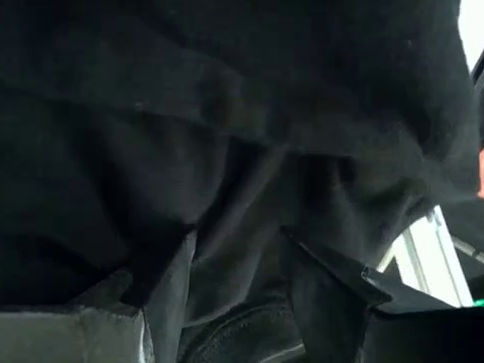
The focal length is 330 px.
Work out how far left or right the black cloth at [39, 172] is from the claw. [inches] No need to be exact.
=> 2in to the left or so.
